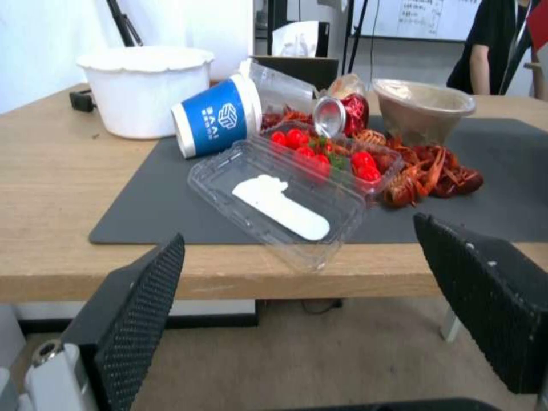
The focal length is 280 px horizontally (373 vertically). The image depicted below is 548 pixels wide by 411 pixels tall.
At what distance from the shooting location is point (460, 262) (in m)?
0.09

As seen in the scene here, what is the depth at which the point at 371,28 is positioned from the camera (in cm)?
233.5

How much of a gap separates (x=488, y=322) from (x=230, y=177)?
0.957 ft

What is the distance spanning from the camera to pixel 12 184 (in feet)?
1.06

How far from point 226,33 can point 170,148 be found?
397 millimetres

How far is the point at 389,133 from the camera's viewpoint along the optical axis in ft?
1.70

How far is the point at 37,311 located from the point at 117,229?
1.08m

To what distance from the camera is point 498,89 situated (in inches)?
65.42

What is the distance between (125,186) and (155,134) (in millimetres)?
139

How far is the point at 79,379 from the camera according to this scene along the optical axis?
0.06m

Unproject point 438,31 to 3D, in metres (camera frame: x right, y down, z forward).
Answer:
(1.392, -1.164, 2.364)

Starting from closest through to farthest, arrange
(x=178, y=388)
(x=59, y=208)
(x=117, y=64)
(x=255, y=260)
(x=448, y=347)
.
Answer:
(x=255, y=260), (x=59, y=208), (x=117, y=64), (x=178, y=388), (x=448, y=347)

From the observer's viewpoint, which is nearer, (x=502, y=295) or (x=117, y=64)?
(x=502, y=295)

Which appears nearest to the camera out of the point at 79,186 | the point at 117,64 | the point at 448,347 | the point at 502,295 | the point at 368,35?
the point at 502,295

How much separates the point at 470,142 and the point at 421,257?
0.33 meters

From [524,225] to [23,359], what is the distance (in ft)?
4.58

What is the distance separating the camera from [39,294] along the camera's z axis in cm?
21.9

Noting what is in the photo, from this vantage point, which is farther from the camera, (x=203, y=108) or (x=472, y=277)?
(x=203, y=108)

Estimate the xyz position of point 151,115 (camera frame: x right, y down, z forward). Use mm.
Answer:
(-196, -111, 427)

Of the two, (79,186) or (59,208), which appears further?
(79,186)

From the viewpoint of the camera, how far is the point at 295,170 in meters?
0.33

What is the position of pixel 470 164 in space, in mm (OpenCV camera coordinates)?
(287, -51, 409)

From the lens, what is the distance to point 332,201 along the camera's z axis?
11.73 inches
